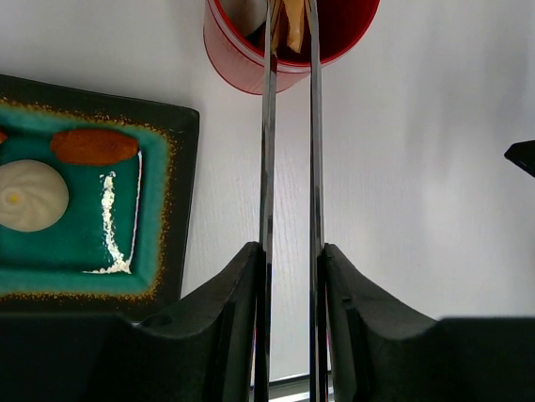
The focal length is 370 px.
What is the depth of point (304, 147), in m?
0.378
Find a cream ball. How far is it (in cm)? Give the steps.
Position in the image: (29, 193)
Opposite edges: (32, 160), (32, 232)
Apparent size = 232 − 160 = 72 px
Actual size ≈ 5.9 cm
Depth = focal length × actual size ÷ apparent size = 370 × 5.9 ÷ 72 = 30.3 cm
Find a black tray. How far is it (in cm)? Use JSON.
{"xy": [184, 210], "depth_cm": 33.9}
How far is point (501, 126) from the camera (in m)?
0.436
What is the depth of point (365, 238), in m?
0.414
